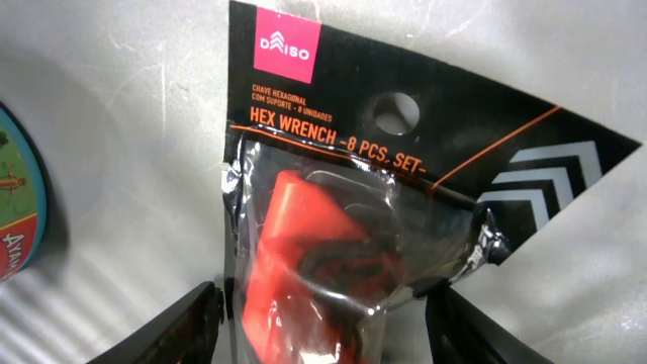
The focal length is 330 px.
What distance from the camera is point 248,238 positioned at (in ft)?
0.272

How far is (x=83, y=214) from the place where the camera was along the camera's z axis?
0.323 feet

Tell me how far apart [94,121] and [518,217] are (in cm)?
11.4

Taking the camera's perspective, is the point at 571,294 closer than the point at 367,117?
No

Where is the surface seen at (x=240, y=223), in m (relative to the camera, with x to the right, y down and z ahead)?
(-0.022, 0.011, 0.086)

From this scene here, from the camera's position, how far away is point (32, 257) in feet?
0.332

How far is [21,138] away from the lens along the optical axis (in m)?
0.090

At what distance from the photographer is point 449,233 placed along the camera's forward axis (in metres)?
0.081

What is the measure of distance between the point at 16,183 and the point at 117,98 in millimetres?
35

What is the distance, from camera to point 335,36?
69mm

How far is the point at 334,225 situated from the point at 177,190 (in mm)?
49

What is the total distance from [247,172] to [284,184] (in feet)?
0.043

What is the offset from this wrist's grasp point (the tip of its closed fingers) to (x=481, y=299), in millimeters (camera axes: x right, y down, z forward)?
(49, 2, 4)

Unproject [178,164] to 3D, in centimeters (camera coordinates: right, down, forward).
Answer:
(-4.1, -0.5, 9.2)

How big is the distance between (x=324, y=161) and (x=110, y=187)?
0.064m

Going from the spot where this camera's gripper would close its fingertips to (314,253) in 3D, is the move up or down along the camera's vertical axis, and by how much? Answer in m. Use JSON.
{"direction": "up", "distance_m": 0.018}

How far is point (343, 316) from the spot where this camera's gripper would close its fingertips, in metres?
0.024

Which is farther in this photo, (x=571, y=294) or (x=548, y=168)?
(x=571, y=294)

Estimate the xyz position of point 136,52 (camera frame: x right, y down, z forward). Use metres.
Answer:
(-0.048, -0.034, 0.084)

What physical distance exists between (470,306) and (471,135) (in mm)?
39

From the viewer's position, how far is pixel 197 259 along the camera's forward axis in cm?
10.1

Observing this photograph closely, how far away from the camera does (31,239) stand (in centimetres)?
9.4

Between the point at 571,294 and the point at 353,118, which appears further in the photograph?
the point at 571,294

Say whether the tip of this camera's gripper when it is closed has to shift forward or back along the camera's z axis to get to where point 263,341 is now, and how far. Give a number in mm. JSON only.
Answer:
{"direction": "back", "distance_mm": 21}

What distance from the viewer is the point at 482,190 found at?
3.07 inches
